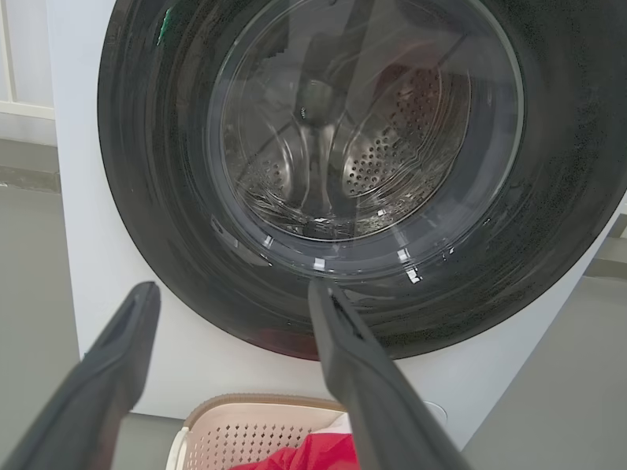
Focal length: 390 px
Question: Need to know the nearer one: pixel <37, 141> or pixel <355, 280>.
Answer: pixel <355, 280>

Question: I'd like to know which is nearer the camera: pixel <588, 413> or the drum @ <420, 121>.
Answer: drum @ <420, 121>

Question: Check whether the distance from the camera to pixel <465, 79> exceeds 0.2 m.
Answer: yes

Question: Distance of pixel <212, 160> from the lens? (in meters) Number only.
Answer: 0.370

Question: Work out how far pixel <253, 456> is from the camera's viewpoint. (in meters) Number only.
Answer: 0.497

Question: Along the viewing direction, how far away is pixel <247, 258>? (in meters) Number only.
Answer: 0.398

